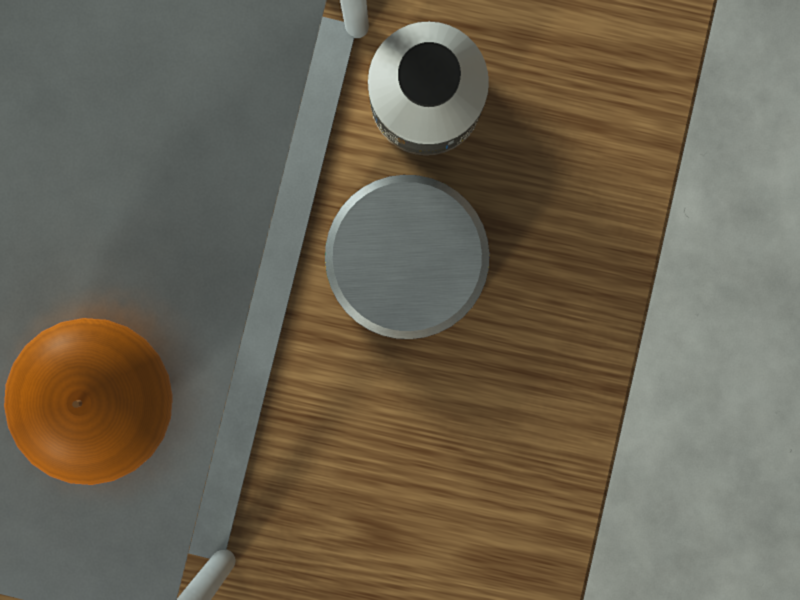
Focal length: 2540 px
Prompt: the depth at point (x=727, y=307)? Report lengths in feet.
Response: approximately 7.1 ft

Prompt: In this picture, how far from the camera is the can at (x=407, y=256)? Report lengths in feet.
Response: approximately 4.3 ft

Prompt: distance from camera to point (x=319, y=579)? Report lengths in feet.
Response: approximately 4.4 ft

